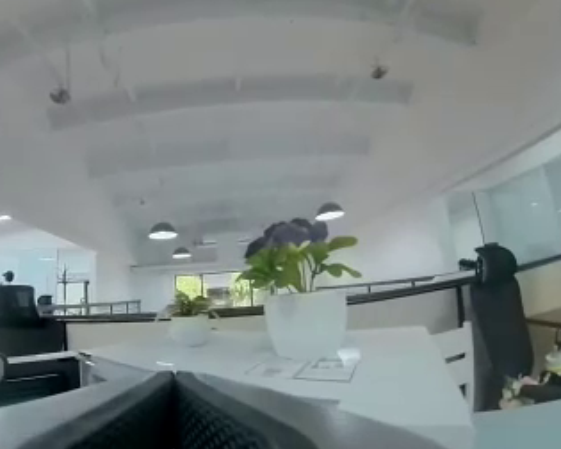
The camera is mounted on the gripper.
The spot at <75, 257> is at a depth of 4.27 m.
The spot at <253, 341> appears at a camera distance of 0.38 m.
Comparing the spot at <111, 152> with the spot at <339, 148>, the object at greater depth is the spot at <339, 148>.
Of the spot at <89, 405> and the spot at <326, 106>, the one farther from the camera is the spot at <326, 106>.
